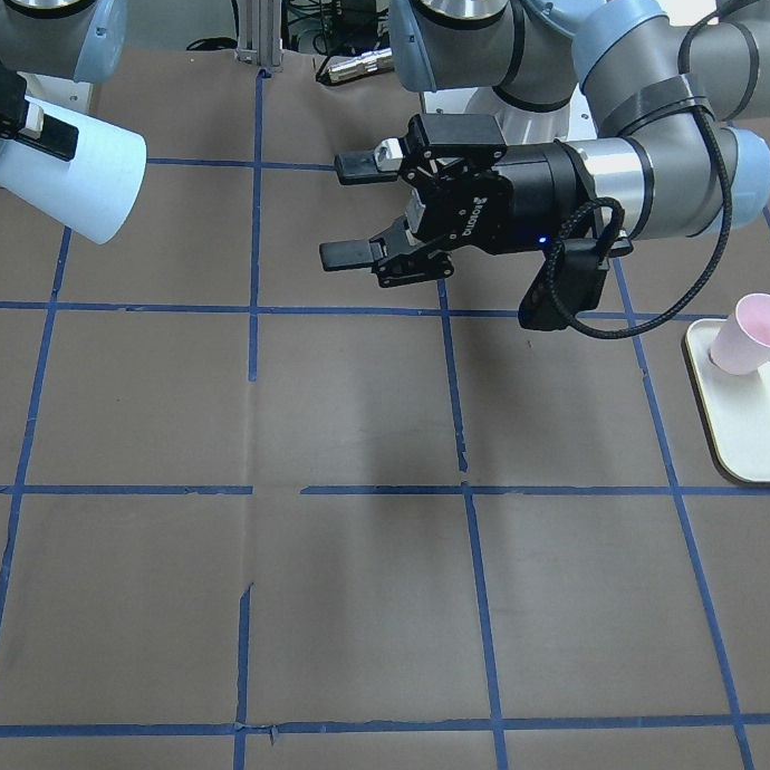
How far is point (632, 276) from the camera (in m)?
1.026
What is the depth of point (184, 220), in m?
1.036
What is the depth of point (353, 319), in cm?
97.3
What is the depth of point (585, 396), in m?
0.936
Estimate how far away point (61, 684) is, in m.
0.746
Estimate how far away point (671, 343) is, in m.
0.976
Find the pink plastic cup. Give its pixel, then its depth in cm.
(760, 326), 93.9 cm
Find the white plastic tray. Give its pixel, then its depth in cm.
(767, 427), 91.7 cm
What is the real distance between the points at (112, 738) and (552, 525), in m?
0.498
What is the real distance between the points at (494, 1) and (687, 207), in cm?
46.5
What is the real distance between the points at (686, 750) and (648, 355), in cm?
44.6
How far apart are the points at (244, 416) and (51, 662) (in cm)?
32.2
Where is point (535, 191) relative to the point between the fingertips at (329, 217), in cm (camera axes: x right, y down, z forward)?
13.7, -1.4, -1.3
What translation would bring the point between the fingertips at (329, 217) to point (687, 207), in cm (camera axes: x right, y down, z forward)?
25.2, -1.0, 1.3
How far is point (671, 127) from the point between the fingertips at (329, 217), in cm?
25.4
